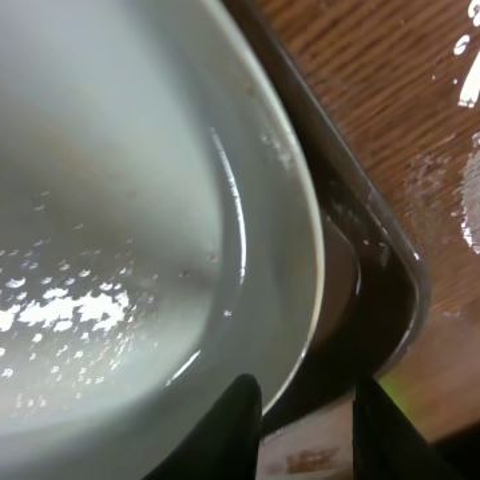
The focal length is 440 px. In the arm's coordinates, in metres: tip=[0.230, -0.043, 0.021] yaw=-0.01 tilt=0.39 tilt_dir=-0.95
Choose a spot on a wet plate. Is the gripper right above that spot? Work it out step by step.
Wet plate: at (55, 199)
Going straight down, the gripper lands at: (290, 346)
Error right in the image ≈ -0.042 m
Error up in the image ≈ 0.039 m
Image right, in the arm's axes = (cos(yaw), sin(yaw)) = (cos(-0.01), sin(-0.01)) = (1.000, -0.010)
Image up, in the arm's axes = (-sin(yaw), cos(yaw)) = (0.010, 1.000)
Move = error right × image right + error up × image up = -0.042 × (1.000, -0.010) + 0.039 × (0.010, 1.000) = (-0.042, 0.039) m
New position = tip + move = (0.230, -0.043) + (-0.042, 0.039) = (0.188, -0.004) m
Length of the move = √((-0.042)² + 0.039²) = 0.057 m
Lined up (within 0.02 m)? 0.057 ≥ 0.02, so no
